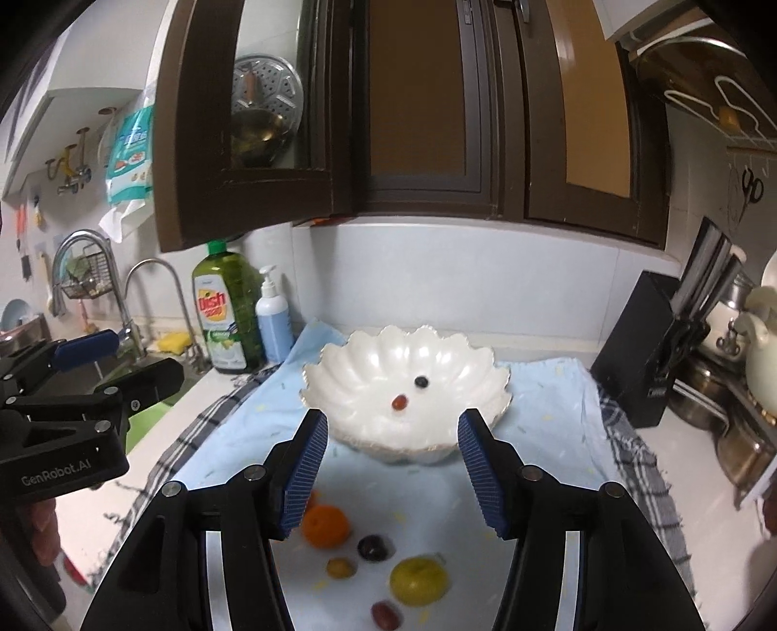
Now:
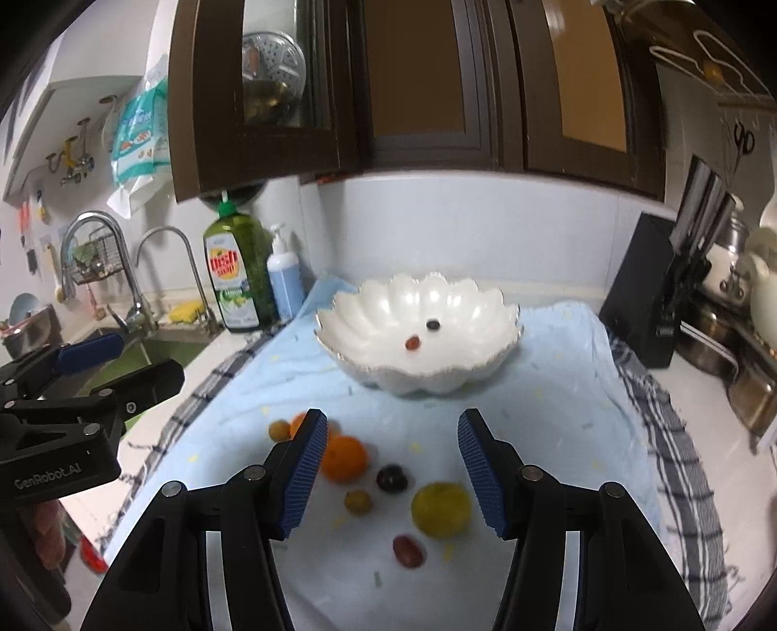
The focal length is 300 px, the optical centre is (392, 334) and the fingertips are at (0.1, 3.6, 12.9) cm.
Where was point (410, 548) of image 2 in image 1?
[387, 614]
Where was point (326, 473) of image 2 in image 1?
[308, 538]
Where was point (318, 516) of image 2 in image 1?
[301, 578]
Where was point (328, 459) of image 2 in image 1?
[310, 524]
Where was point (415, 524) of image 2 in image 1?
[393, 593]
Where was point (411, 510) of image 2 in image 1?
[390, 580]
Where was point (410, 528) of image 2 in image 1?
[388, 596]
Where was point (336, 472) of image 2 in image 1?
[318, 539]
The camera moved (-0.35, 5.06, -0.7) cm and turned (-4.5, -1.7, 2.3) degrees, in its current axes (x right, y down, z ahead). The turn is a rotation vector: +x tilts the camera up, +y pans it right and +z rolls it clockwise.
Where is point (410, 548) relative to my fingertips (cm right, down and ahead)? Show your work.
Same point in image 1: (387, 614)
Lens distortion: too large to triangulate
Depth ~ 18.8 cm
Right of the camera ~ 1.3 cm
Down from the camera ~ 16.5 cm
From the fingertips = (right, down, depth) - fingertips = (1.3, 16.5, 18.8) - (0.1, 3.6, 12.9) = (1.2, 12.9, 5.9) cm
If I closed now, would that point be between the fingertips? no
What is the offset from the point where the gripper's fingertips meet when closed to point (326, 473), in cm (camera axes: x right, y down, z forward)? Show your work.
Same point in image 1: (308, 538)
Lens distortion: too large to triangulate
Depth ~ 25.2 cm
Right of the camera ~ -6.1 cm
Down from the camera ~ 12.9 cm
From the fingertips = (right, down, depth) - fingertips = (-6.1, 12.9, 25.2) - (0.1, 3.6, 12.9) = (-6.2, 9.3, 12.3) cm
If I closed now, would that point be between the fingertips? no
